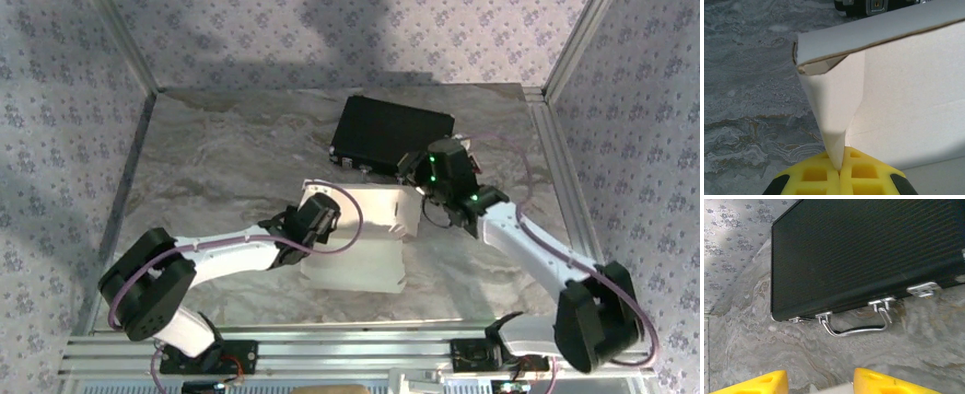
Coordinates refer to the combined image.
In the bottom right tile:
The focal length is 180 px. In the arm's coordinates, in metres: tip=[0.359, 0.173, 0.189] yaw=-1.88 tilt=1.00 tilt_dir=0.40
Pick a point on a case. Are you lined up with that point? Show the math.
Case: pixel (865, 252)
Going straight down, the gripper lands at: (926, 364)
Gap right in the image ≈ -0.024 m
Gap up in the image ≈ 0.125 m
Image right, in the arm's axes = (cos(yaw), sin(yaw)) = (cos(-1.88), sin(-1.88)) = (-0.304, -0.953)
Image up, in the arm's axes = (-sin(yaw), cos(yaw)) = (0.953, -0.304)
Move = gap right · image right + gap up · image up = -0.024 · (-0.304, -0.953) + 0.125 · (0.953, -0.304) = (0.126, -0.015) m
Goal = tip + move = (0.359, 0.173) + (0.126, -0.015) = (0.485, 0.158) m
Distance to move = √(0.126² + (-0.015)²) = 0.127 m
Lined up (within 0.02 m)? 0.127 ≥ 0.02, so no
